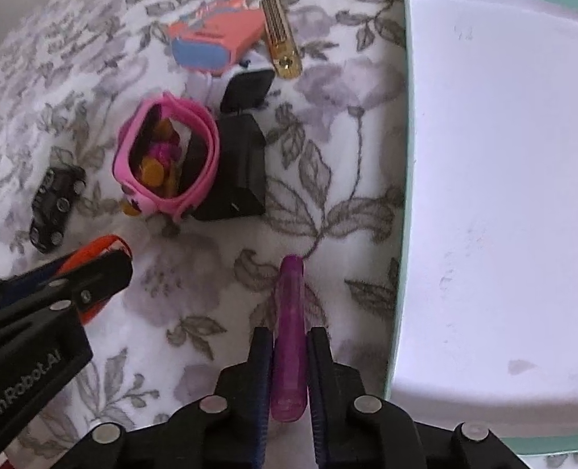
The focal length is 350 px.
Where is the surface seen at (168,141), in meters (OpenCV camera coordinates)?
(-0.064, -0.050, 0.174)

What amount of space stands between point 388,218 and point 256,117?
0.105 meters

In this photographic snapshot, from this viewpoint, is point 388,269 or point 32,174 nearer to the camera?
point 388,269

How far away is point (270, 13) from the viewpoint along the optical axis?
0.714ft

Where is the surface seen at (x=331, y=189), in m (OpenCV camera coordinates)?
(0.023, -0.024, 0.183)

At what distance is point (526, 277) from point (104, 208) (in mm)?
263

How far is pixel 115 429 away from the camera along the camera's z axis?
65 millimetres

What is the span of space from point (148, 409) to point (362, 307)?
0.432ft

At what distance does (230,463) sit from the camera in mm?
63

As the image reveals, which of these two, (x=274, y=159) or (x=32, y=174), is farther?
(x=32, y=174)

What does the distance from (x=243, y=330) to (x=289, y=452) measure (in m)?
0.066

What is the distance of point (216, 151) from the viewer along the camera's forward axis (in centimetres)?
15.8

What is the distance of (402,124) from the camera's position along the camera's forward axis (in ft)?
0.605

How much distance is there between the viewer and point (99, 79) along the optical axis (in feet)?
0.936

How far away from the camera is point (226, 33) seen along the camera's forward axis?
0.555 feet

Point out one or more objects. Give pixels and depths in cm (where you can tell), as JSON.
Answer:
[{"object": "black box", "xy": [239, 167], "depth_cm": 16.8}, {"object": "red tube", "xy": [96, 248]}, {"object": "purple pen", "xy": [290, 335], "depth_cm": 12.1}, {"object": "green-rimmed white tray", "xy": [397, 299]}]

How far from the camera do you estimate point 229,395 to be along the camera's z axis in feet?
0.279

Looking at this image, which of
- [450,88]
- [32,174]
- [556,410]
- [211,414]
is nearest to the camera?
[211,414]
